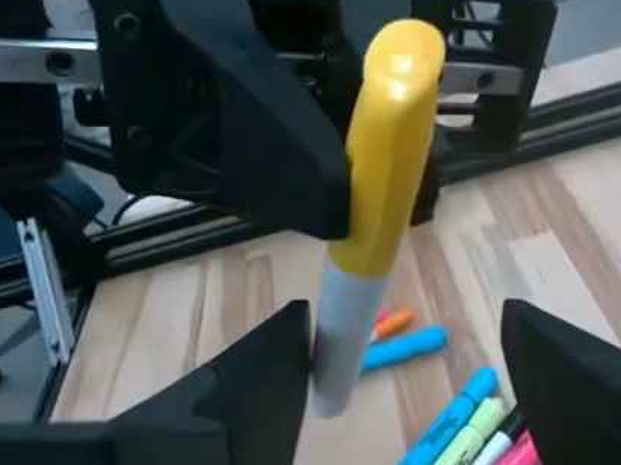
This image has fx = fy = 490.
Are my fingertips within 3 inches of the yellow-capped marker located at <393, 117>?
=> yep
